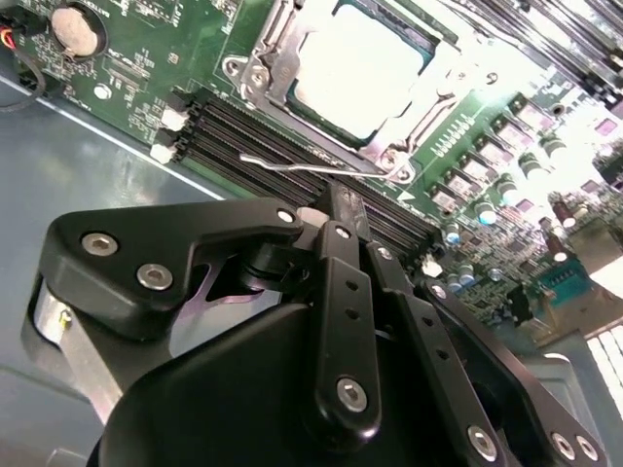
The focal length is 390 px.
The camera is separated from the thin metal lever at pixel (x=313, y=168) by 19 centimetres.
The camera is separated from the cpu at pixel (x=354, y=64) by 16 centimetres.
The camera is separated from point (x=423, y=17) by 15 centimetres.
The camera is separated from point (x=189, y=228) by 9 centimetres.
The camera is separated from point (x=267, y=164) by 20 centimetres.
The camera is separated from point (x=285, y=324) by 8 centimetres.
